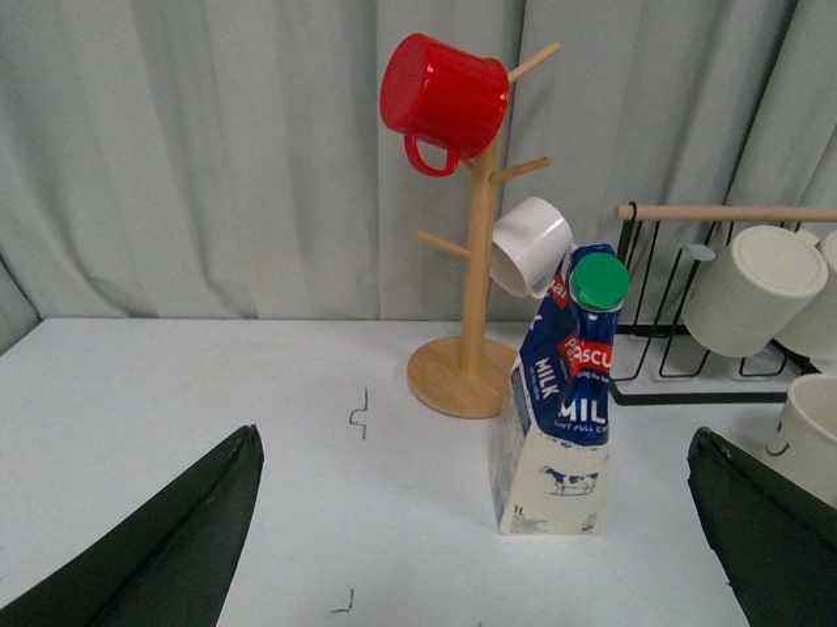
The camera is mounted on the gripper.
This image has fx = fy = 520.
Q: Suppose the green cap seen at (599,281) gets flicked horizontally so it crosses the whole picture before leaving. Does it go left or right?
A: left
Q: Towing the cup seen at (532,235) and the green cap seen at (599,281) away from the lens together, is the cup seen at (532,235) the trailing one?
A: no
